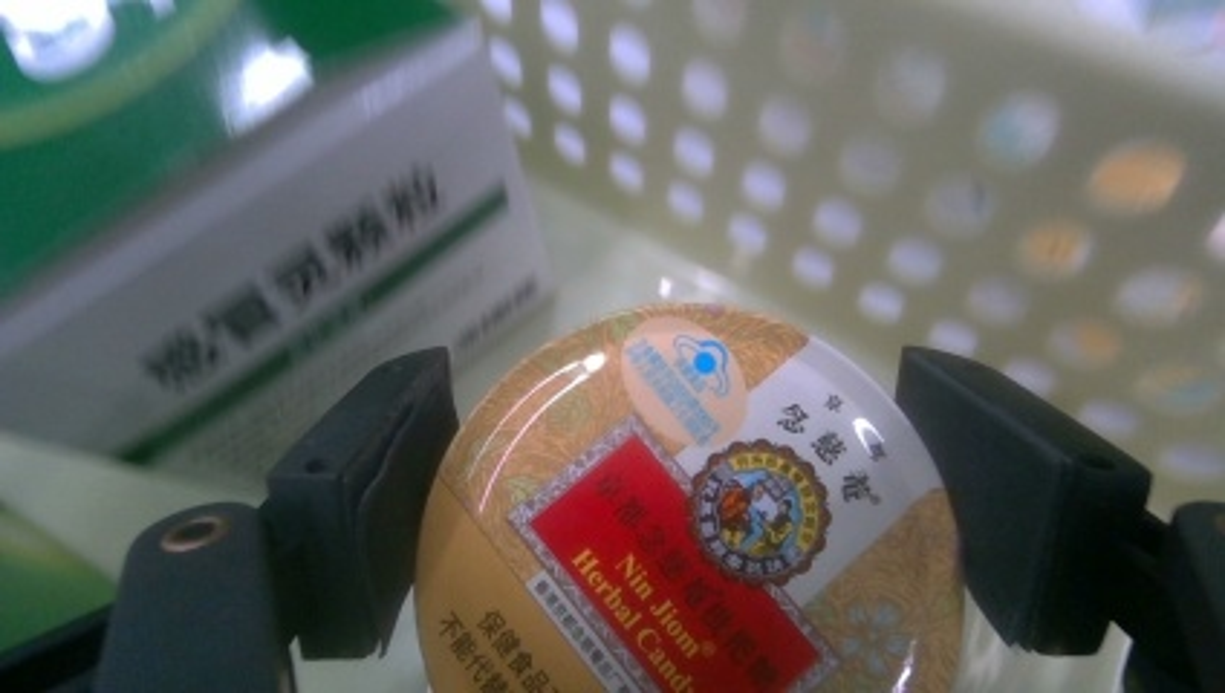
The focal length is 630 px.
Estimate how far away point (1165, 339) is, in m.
0.095
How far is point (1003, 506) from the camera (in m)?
0.072
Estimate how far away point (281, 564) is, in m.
0.063
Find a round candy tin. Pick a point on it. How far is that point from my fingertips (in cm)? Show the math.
Where the fingertips would meet: at (666, 388), depth: about 11.4 cm
Round candy tin: at (680, 532), depth: about 6.9 cm
Forward = object depth - fingertip depth = 6.9 - 11.4 = -4.5 cm
Right of the fingertips: about -0.2 cm
Down from the fingertips: about 1.3 cm
Distance = sqrt(forward^2 + right^2 + down^2) = sqrt((-4.5)^2 + (-0.2)^2 + 1.3^2) = 4.7 cm
